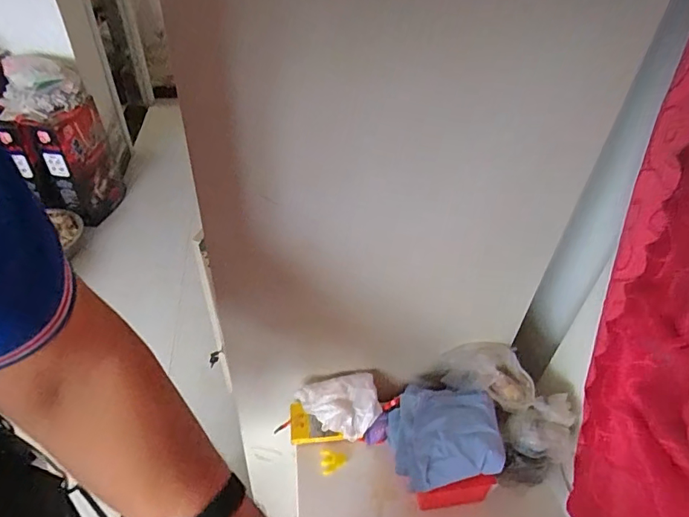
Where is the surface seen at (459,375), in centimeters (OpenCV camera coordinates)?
(16.1, 16.3, 63.8)

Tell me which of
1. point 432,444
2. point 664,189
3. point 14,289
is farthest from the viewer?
point 432,444

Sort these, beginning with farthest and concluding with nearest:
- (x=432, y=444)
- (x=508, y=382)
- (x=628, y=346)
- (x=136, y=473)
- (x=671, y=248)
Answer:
(x=508, y=382) > (x=432, y=444) > (x=628, y=346) > (x=671, y=248) > (x=136, y=473)

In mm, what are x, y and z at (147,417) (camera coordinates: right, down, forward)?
(-142, 115, 329)

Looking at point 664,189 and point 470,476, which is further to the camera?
point 470,476

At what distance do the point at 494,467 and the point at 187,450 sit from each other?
37.9 cm

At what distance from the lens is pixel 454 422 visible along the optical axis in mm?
593

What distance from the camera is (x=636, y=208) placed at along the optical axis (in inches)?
16.55

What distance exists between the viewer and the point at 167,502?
335mm

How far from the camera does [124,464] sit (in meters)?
0.32

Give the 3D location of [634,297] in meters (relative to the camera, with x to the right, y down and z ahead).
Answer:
(0.315, 0.042, 0.495)

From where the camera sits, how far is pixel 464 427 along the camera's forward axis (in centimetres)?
58.6

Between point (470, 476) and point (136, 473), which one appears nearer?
point (136, 473)

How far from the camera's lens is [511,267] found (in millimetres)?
572

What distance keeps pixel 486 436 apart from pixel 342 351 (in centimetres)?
21.5

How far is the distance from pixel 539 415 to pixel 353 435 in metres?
0.25

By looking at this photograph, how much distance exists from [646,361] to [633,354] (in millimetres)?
14

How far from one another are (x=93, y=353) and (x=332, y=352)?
1.239 ft

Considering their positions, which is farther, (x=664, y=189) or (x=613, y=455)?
(x=613, y=455)

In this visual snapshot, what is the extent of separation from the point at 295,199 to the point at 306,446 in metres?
0.36

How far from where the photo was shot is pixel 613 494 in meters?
0.51

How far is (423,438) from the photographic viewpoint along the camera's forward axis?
1.894 feet

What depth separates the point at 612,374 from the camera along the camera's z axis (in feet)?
1.67
